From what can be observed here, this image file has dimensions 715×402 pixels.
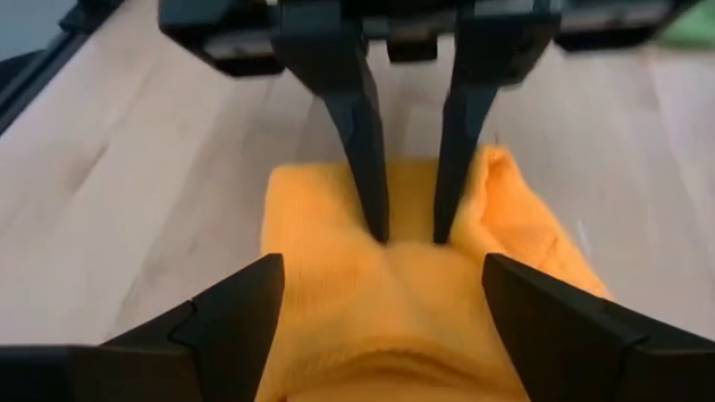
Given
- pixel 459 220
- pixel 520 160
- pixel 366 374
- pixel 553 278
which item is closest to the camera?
pixel 553 278

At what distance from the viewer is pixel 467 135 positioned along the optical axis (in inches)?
5.16

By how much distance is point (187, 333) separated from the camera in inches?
2.36

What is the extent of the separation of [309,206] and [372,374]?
6.5 cm

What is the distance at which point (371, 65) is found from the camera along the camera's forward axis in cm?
21.6

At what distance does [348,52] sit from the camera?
5.06 inches

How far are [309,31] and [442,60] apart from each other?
0.118m

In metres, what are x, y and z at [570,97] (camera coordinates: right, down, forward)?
(0.118, -0.058, 0.205)

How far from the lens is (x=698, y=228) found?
0.161 metres

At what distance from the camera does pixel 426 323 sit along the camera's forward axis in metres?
0.114

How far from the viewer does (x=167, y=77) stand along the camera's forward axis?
208mm

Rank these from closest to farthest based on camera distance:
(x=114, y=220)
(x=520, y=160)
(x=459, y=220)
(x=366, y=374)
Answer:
1. (x=366, y=374)
2. (x=459, y=220)
3. (x=114, y=220)
4. (x=520, y=160)

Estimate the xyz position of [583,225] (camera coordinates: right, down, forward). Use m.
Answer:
(0.099, 0.011, 0.161)

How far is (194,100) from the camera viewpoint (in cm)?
19.9

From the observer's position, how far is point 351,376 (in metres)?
0.113

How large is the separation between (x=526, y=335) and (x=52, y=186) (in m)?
0.202

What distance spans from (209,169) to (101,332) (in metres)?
0.079

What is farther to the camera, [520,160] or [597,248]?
[520,160]

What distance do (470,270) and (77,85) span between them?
0.229 meters

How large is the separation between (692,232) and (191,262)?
215 millimetres

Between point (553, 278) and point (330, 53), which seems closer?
point (553, 278)

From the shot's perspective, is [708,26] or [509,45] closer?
[509,45]

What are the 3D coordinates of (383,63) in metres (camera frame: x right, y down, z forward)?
(0.015, -0.081, 0.217)
